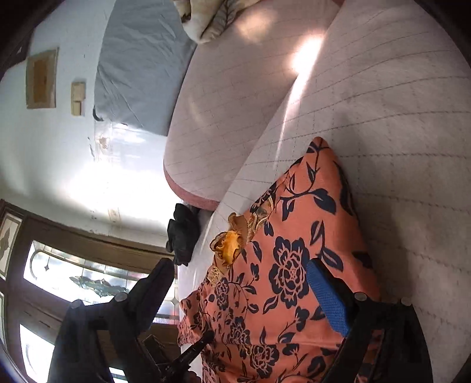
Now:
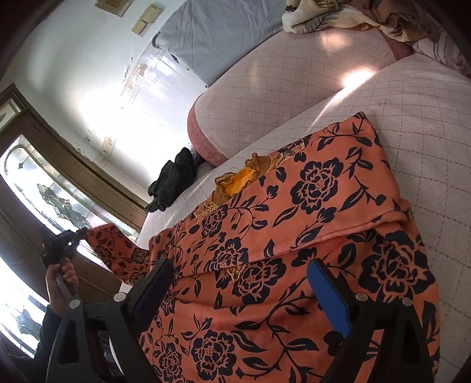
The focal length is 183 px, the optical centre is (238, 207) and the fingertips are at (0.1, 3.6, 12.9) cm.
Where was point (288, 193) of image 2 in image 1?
[267, 278]
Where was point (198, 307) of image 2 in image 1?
[230, 376]
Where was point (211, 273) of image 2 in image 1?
[234, 343]
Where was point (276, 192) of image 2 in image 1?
[258, 274]
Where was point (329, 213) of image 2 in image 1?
[304, 316]
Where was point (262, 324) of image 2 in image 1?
out of view
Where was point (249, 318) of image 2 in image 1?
out of view
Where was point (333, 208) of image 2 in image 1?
[307, 312]
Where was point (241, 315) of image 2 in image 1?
out of view
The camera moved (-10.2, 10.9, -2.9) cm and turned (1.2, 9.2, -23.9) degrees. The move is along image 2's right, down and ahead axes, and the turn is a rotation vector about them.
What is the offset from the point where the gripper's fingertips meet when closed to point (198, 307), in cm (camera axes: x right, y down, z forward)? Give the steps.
Same point in image 1: (230, 376)
Lens distortion: too large to triangulate
Estimated depth ≈ 21.3 cm
Right of the camera ≈ -5.4 cm
Down from the camera ≈ 13.3 cm
From the fingertips = (right, down, depth) - fingertips = (-5.4, 13.3, 21.3) - (0.1, 3.6, 12.9) = (-5.5, 9.7, 8.4) cm
Would the fingertips close on that exact spot? no
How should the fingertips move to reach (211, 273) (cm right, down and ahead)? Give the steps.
Same point in image 1: (234, 343)
Lens distortion: too large to triangulate
Estimated depth ≈ 27.1 cm
Right of the camera ≈ -4.3 cm
Down from the camera ≈ 10.3 cm
From the fingertips = (right, down, depth) - fingertips = (-4.3, 10.3, 27.1) - (0.1, 3.6, 12.9) = (-4.4, 6.7, 14.2) cm
Would the fingertips close on that exact spot? no
